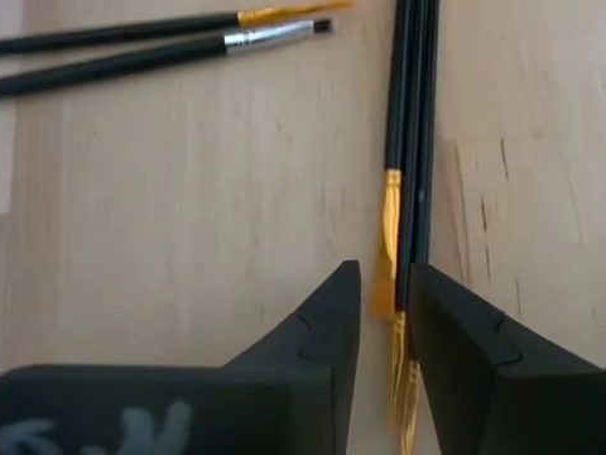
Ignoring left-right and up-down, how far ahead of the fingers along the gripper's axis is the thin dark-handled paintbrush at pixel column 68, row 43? 51 mm ahead.
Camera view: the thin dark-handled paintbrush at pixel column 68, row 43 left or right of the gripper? Left, as far as I can tell.
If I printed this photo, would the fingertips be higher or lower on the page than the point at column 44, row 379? In the photo, the fingertips appear higher than the point at column 44, row 379.
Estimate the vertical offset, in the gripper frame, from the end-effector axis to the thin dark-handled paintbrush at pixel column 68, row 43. Move 66 mm up.
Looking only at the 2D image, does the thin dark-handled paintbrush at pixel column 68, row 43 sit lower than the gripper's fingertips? No.
